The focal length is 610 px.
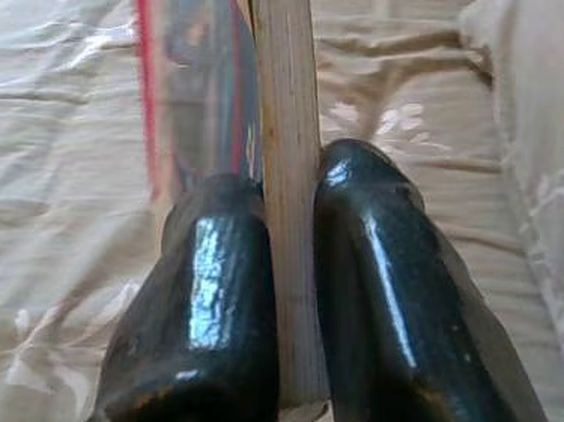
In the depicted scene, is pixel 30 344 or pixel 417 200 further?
pixel 30 344

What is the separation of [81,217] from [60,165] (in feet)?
0.216

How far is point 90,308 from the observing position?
16.71 inches

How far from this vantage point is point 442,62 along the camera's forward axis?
595mm

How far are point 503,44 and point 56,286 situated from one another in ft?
1.359

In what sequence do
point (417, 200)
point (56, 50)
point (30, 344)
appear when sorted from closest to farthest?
1. point (417, 200)
2. point (30, 344)
3. point (56, 50)

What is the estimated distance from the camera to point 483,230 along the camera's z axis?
0.471 metres

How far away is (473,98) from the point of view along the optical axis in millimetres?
565

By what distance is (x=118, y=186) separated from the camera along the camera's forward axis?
1.650ft

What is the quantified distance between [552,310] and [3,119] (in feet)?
1.603

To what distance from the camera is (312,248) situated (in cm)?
8.1

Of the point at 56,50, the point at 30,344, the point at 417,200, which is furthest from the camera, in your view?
the point at 56,50

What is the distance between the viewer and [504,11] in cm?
53.7

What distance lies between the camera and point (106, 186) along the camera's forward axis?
503 millimetres

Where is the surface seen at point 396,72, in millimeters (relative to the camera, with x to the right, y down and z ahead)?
(108, -133, 590)

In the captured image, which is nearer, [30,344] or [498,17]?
[30,344]

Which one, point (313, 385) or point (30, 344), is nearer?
point (313, 385)

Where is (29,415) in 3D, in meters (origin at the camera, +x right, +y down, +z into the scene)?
(-0.162, 0.131, 0.377)

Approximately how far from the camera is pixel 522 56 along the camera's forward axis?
0.497 m

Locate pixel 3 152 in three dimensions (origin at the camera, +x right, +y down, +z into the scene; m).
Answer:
(-0.247, -0.051, 0.530)

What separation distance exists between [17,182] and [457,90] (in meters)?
0.404

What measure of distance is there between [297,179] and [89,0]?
2.196 feet

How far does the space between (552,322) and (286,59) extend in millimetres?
372
